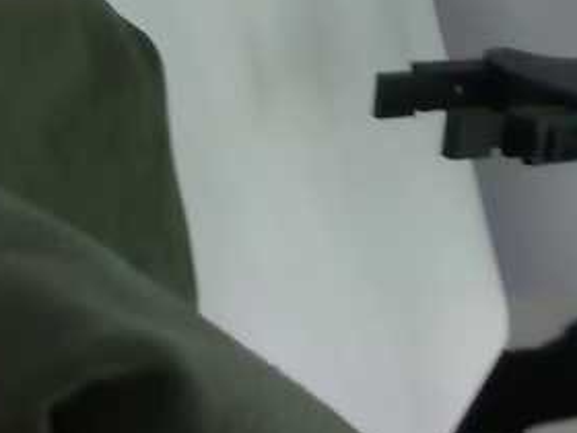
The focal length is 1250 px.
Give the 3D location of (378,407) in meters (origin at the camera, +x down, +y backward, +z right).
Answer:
(0.096, -0.650, 0.045)

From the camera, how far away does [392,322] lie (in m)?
0.689

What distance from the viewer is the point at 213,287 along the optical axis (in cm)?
51.5

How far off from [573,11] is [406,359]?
29.0 centimetres

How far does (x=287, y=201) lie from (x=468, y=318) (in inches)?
9.74

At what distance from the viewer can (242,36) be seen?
57.4 cm

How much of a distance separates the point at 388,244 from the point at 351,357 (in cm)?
9.3

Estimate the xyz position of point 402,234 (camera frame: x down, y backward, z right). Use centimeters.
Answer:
(1.0, -72.4, 6.5)

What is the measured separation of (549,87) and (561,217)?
377 millimetres

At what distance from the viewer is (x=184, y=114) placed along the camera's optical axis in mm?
514

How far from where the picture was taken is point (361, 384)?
638 mm

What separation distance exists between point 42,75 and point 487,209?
535 millimetres

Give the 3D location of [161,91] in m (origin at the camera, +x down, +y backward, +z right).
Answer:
(-0.048, -0.480, -0.049)

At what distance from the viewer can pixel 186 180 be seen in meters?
0.508

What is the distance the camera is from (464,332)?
0.793 m

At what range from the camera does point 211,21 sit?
0.548 m

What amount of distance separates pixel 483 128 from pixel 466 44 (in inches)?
14.40

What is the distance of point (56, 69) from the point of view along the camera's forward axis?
16.47 inches
